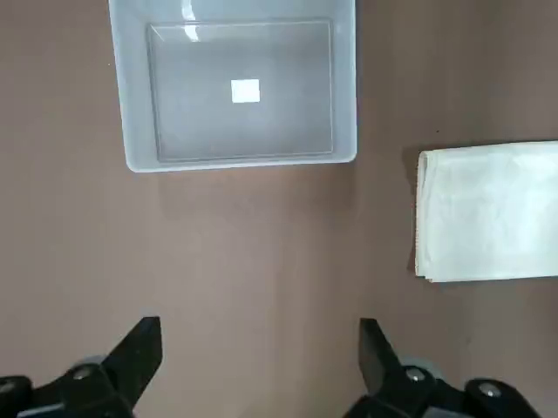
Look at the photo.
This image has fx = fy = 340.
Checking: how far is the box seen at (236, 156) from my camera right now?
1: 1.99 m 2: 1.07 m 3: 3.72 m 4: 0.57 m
4: 0.57 m
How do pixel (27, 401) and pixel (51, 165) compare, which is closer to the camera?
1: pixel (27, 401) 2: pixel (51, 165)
1: pixel (27, 401)
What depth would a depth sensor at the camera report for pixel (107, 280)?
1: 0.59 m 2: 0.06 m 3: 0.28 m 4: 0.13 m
1: 0.59 m
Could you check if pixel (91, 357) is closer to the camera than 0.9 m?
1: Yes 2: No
1: Yes
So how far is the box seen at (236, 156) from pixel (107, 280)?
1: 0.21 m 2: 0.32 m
2: 0.32 m
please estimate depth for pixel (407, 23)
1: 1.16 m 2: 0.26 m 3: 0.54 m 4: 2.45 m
3: 0.54 m
